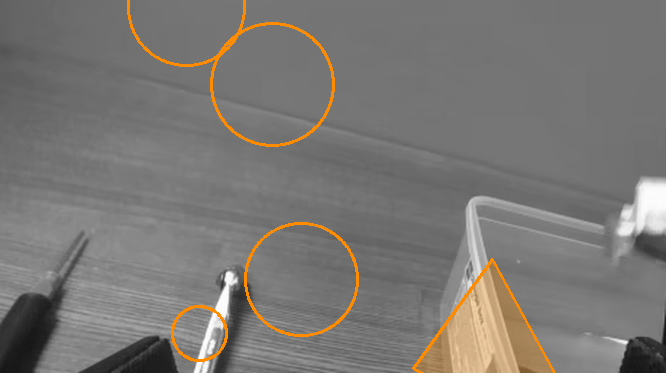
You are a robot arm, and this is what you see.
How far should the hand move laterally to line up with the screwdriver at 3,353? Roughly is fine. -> 20 cm left
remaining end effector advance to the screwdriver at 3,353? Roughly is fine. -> approx. 10 cm
